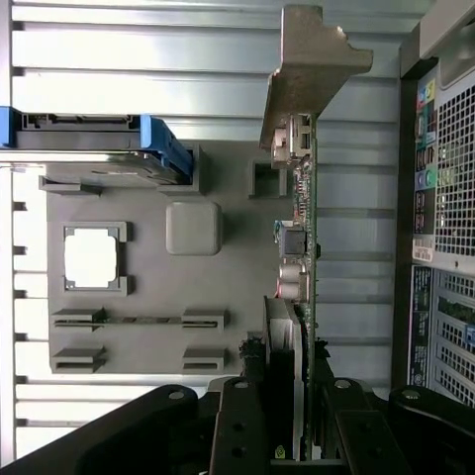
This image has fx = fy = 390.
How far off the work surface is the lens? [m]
Approx. 0.354 m.
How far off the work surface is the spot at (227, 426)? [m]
Approx. 0.270 m.
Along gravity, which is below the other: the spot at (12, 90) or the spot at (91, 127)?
The spot at (12, 90).
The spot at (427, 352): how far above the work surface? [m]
Approx. 0.016 m.
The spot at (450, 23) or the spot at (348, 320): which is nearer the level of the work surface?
The spot at (348, 320).
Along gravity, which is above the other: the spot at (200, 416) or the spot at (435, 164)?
The spot at (200, 416).
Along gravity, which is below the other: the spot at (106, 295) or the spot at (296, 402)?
The spot at (106, 295).
